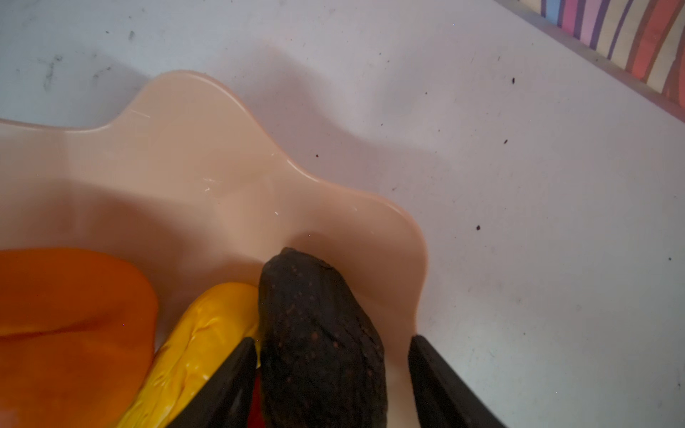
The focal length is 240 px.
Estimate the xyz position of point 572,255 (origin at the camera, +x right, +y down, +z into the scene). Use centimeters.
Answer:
(18.1, 3.0, 18.1)

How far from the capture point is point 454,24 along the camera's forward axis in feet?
0.616

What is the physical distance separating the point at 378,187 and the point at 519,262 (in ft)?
0.382

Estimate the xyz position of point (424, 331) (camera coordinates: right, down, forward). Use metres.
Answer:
(0.062, 0.075, 0.161)

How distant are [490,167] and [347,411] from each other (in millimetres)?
178

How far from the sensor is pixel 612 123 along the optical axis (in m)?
0.199

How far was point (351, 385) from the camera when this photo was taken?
0.080 meters

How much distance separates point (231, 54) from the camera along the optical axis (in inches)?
6.35

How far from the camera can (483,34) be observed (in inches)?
7.52

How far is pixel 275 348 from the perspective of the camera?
0.088 meters

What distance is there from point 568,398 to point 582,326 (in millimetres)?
48

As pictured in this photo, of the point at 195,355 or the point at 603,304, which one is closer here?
the point at 195,355

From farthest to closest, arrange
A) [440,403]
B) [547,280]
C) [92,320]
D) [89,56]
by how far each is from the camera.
[547,280]
[89,56]
[92,320]
[440,403]

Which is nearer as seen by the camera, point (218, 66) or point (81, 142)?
point (81, 142)

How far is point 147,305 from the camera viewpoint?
108 mm

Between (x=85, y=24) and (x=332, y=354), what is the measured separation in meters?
0.231

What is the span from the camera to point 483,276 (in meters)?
0.170

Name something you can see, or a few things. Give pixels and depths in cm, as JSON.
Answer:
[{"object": "avocado", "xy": [315, 325], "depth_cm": 8.7}]
